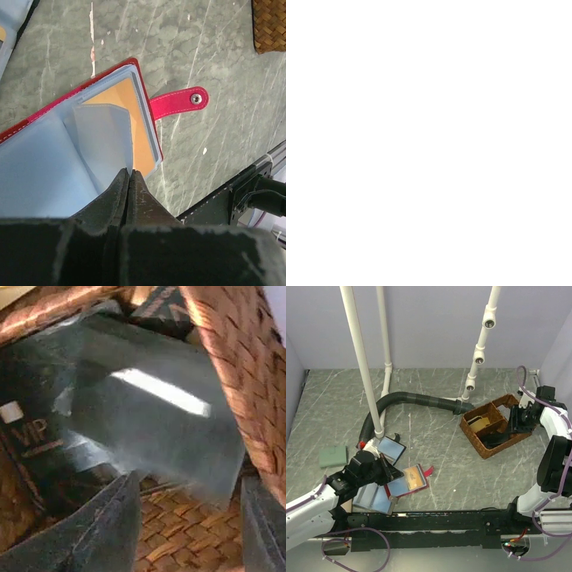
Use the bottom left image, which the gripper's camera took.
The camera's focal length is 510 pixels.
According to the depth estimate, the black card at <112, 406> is 0.22 meters from the camera.
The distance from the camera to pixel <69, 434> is 0.25 meters.
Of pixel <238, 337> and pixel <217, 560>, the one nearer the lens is pixel <238, 337>.
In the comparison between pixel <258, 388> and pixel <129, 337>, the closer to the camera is pixel <258, 388>.
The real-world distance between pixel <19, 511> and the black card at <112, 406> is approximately 0.08 meters.
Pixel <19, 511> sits 0.26 meters from the camera.
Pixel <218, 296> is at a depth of 0.14 meters.
